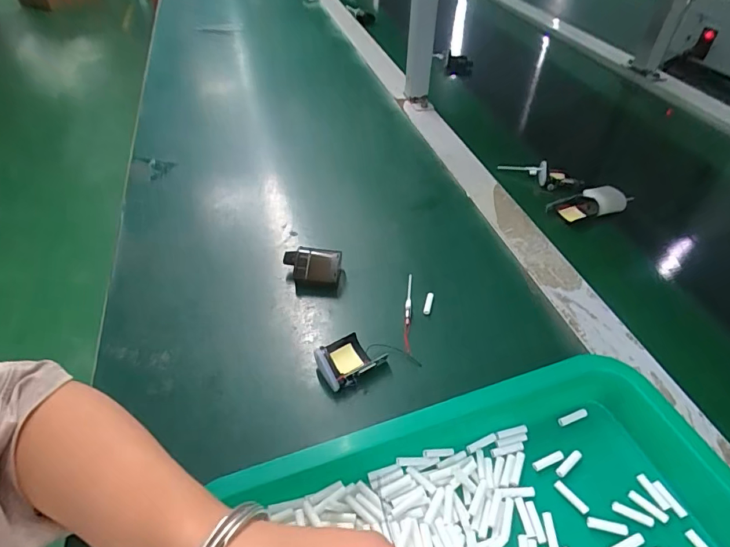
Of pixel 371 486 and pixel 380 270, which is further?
pixel 380 270

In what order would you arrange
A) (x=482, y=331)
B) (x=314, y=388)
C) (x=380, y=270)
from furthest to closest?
(x=380, y=270) > (x=482, y=331) > (x=314, y=388)

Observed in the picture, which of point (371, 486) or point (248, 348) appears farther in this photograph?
point (248, 348)

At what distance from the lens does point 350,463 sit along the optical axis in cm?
27.8

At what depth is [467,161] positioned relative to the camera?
572mm

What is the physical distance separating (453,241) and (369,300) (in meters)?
0.128

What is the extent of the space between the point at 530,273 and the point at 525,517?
0.230m

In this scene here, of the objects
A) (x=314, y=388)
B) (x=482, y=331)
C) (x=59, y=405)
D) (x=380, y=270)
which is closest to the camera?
(x=59, y=405)

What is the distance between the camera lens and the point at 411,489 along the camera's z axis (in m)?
0.278

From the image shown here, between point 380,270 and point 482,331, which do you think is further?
point 380,270

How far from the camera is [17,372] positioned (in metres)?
0.265

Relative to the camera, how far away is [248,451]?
0.307 meters

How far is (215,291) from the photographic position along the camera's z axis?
409mm

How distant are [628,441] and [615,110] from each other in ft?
2.487

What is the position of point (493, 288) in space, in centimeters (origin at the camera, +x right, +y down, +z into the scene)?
(12.4, 1.4, 42.1)

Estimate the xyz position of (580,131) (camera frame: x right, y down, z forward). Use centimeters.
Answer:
(43.7, -28.9, 88.7)

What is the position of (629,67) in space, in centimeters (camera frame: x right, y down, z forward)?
(48.6, -37.8, 80.2)

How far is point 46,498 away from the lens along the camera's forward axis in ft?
0.802

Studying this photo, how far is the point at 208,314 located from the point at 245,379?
3.13 inches

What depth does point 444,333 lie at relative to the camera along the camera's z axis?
38.8 cm

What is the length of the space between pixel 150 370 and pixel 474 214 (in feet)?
1.188

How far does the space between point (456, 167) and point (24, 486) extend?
0.523 m

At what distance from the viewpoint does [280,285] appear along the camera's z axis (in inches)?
16.38
